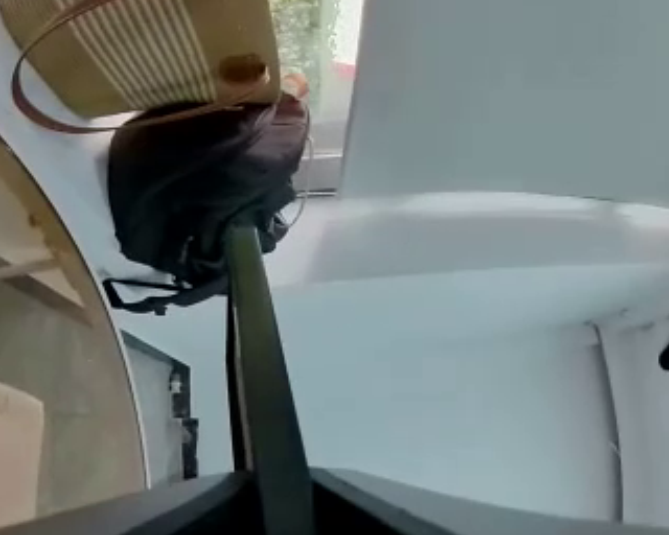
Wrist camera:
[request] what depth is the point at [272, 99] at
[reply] About 0.39 meters.
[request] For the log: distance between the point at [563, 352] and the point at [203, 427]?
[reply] About 2.22 meters.
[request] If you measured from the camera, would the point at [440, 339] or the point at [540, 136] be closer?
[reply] The point at [540, 136].
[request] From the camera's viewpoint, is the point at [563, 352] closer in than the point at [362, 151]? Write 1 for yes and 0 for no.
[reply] 0
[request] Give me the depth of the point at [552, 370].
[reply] About 1.75 meters.
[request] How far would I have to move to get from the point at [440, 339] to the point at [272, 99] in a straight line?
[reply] About 1.46 meters.
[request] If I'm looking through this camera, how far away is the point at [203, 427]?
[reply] About 1.38 meters.
